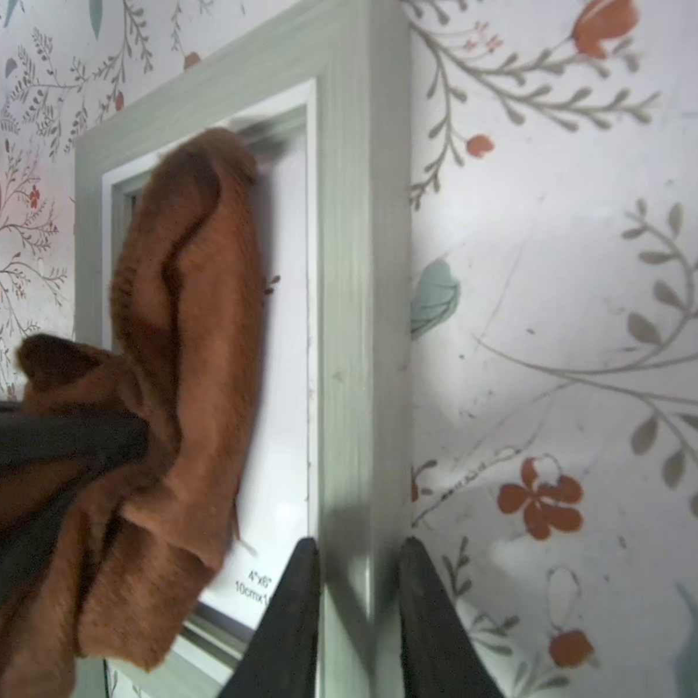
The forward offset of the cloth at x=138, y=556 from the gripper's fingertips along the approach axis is 14 millimeters.
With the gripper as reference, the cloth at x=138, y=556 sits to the left.
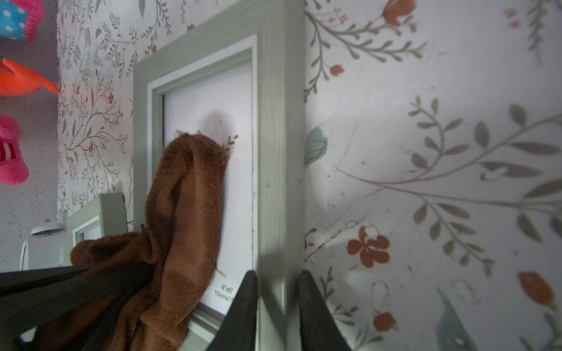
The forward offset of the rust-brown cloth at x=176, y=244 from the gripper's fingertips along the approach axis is 33 millimeters.
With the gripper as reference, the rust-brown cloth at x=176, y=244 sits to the left.
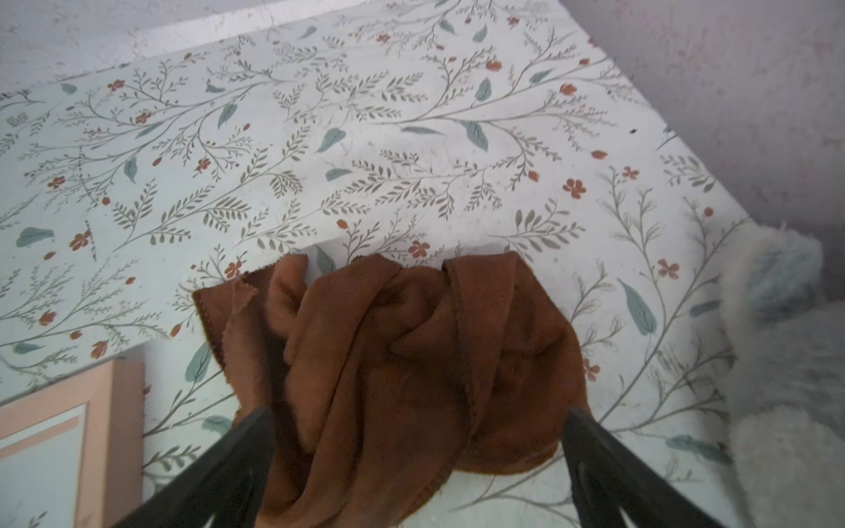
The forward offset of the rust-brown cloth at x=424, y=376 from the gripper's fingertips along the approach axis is 50 millimeters.
